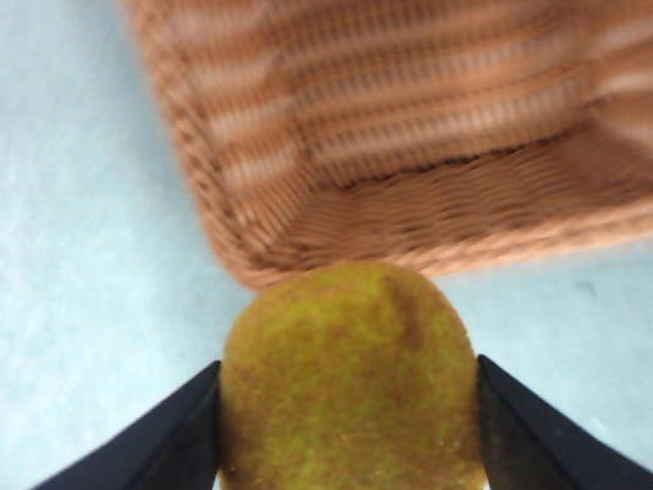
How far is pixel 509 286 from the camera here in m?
0.275

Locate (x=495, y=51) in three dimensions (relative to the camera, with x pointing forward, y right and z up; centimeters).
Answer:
(24.5, 7.5, 8.6)

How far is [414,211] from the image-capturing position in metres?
0.243

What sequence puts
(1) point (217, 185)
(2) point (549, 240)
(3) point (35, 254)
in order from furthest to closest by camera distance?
(3) point (35, 254)
(1) point (217, 185)
(2) point (549, 240)

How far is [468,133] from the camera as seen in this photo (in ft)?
0.834

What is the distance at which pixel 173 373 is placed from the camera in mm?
327

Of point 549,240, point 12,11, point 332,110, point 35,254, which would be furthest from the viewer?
point 35,254

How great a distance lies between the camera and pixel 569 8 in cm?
21.9

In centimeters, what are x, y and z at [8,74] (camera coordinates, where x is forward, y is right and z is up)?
(30.5, -16.8, 9.0)

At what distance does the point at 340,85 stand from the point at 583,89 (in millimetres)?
106

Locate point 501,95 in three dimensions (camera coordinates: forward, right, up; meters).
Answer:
(0.248, 0.079, 0.067)

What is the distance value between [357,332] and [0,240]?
30.0 centimetres

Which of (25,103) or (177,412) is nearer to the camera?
(177,412)

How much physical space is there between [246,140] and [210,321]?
11.2cm

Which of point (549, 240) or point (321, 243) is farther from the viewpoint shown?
point (321, 243)

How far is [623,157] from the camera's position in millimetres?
211

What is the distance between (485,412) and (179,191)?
0.756 feet

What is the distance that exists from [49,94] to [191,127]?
0.402 ft

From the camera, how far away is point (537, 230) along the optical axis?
0.206 m

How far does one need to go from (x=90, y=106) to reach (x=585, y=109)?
0.242 metres

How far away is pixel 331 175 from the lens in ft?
0.892

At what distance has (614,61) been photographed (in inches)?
8.11

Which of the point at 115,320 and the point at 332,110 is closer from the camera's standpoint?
the point at 332,110
